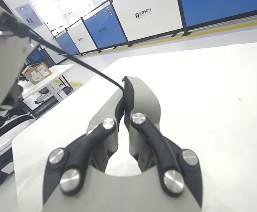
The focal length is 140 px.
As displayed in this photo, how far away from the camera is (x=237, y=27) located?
1.615 m

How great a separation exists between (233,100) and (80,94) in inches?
18.94

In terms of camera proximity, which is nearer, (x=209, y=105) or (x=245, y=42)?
(x=209, y=105)

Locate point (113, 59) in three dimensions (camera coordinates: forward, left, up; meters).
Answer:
(2.738, 0.288, 1.001)

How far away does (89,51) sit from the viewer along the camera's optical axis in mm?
4037

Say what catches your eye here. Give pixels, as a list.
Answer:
- zip tie (73, 58)

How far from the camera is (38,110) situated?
2.315m

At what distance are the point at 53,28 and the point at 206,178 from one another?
6254mm

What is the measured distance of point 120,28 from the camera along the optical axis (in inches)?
111.39

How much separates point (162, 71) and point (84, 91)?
0.318 m

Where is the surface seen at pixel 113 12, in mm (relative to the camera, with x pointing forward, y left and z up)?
(2623, 303, 2030)

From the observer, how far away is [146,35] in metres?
2.615

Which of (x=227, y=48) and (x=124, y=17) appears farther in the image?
(x=124, y=17)

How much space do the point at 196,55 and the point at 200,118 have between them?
0.243m

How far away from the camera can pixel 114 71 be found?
57.3cm

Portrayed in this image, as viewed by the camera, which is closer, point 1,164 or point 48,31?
point 1,164

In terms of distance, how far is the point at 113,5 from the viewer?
8.252 ft

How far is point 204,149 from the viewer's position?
20.9 cm
